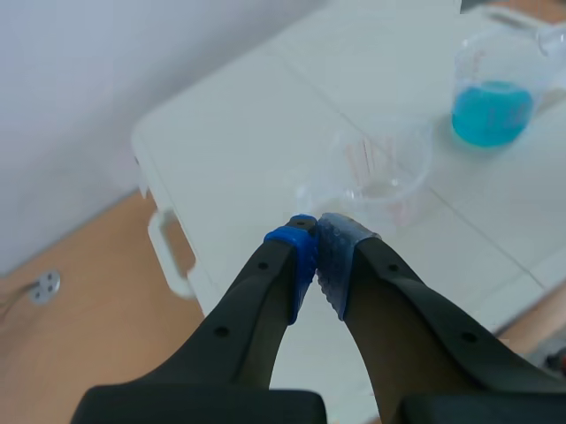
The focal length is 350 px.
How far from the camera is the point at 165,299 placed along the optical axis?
64.8 centimetres

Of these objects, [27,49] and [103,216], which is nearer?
[27,49]

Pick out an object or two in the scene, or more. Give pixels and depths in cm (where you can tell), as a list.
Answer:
- blue solution [492,111]: 33.7 cm
- empty beaker [382,167]

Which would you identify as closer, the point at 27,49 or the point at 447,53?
the point at 447,53

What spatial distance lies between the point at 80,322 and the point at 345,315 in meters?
0.719

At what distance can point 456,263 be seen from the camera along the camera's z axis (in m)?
0.324

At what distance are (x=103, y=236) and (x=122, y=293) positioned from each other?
16.9cm

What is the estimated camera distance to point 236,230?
0.409 metres

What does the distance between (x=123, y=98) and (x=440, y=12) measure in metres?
0.578

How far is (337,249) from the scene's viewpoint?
0.366ft

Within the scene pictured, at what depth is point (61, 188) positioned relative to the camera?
0.728m

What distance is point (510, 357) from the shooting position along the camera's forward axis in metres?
0.061

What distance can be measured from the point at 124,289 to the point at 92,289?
3.07 inches

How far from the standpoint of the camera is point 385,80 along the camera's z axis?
474 mm

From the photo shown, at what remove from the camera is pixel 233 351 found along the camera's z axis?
0.064 metres

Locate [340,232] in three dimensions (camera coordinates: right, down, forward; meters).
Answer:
(0.017, 0.004, 0.112)

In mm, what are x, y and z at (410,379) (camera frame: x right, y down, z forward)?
(27, 35, 75)

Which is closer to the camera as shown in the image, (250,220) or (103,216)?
(250,220)
